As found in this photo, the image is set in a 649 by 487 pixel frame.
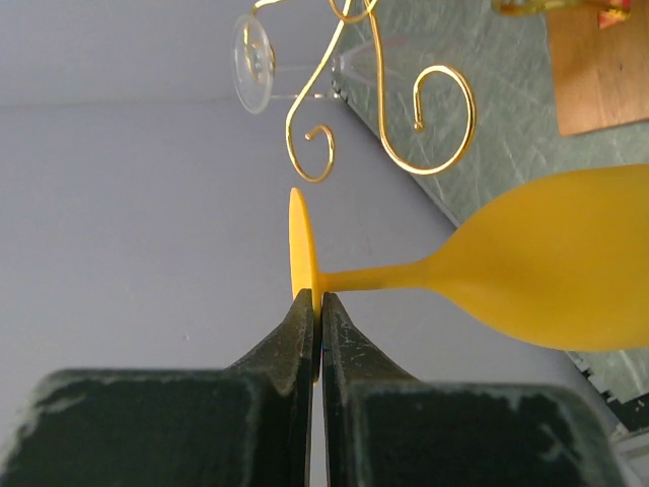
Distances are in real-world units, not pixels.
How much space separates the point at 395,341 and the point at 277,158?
0.340 meters

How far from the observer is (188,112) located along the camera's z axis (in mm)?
647

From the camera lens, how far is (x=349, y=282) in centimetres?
14.4

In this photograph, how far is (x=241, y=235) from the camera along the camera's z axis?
50.4cm

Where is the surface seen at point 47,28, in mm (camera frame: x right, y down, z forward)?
(-356, -279, 505)

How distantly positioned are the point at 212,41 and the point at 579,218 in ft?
2.079

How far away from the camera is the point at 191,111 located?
65.1cm

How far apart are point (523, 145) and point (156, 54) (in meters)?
0.536

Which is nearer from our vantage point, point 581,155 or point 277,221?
point 581,155

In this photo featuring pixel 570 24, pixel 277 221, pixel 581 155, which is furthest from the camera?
pixel 277 221

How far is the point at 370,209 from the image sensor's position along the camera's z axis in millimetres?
613

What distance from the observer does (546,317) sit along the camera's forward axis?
0.469 feet

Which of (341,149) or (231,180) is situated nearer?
(231,180)

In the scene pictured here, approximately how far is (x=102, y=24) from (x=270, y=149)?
28.0 cm

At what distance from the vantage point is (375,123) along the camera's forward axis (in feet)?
2.301

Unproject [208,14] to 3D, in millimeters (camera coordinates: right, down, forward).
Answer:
(-173, -348, 591)

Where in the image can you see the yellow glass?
(553,266)

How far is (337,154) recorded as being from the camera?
68.4 cm
